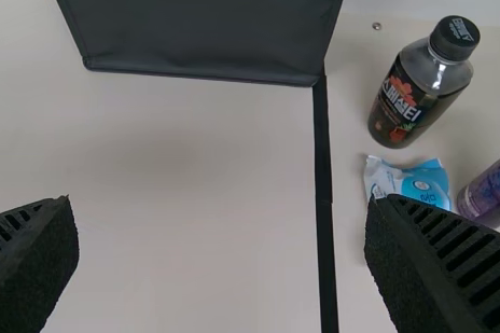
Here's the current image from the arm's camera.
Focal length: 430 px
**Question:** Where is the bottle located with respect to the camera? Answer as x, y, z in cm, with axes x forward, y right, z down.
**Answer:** (40.9, 16.4, -9.3)

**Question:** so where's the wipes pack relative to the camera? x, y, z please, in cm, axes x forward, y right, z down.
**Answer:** (43.0, 15.9, 0.2)

